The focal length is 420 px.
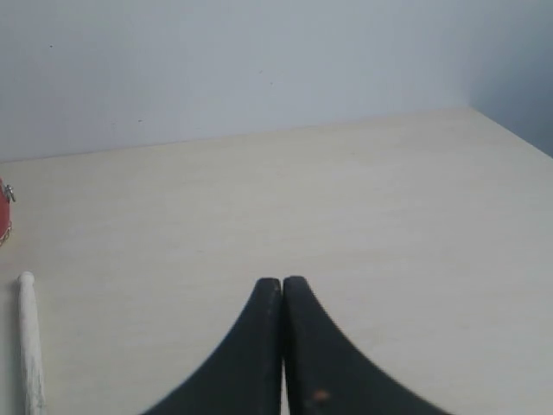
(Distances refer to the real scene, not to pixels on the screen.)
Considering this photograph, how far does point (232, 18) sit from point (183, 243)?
13.03 inches

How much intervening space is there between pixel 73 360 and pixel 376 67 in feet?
1.829

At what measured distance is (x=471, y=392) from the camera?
0.958 feet

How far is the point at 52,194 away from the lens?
560mm

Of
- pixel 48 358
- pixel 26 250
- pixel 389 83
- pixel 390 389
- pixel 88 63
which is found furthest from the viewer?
pixel 389 83

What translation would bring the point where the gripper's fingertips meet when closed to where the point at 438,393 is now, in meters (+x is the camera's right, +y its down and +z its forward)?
(0.110, 0.105, 0.172)

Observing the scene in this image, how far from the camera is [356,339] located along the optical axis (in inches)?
13.14

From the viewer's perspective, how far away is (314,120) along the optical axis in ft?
2.282

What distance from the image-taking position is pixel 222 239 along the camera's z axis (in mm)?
453

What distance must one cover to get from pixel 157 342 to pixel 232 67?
421mm

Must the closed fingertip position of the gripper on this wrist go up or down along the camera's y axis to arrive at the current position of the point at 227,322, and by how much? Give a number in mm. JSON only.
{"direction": "down", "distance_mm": 77}

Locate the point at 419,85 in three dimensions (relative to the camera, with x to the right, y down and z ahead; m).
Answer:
(0.233, -0.169, 0.690)

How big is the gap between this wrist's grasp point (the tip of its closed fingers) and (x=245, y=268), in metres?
0.296

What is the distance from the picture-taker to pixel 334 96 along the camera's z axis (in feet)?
2.228

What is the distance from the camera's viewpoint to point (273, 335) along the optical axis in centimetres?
8.7

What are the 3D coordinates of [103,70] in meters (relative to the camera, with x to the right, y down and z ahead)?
(-0.244, -0.170, 0.610)

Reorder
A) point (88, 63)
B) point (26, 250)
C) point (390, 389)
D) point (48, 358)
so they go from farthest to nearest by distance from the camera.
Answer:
point (88, 63), point (26, 250), point (48, 358), point (390, 389)

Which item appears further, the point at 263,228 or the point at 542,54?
the point at 542,54

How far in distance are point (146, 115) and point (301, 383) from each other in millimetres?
634

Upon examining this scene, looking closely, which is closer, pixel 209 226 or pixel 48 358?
pixel 48 358

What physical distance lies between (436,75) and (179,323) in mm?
555

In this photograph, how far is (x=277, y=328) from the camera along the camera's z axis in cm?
9.2

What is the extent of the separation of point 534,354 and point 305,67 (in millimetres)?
475

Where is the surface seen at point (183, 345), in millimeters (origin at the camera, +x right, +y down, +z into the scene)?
(-72, 122, 338)

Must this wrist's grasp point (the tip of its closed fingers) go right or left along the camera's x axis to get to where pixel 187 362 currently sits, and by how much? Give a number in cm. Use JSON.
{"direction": "left", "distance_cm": 6.8}

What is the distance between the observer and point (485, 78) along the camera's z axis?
699 mm

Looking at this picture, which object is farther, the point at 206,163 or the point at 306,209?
the point at 206,163
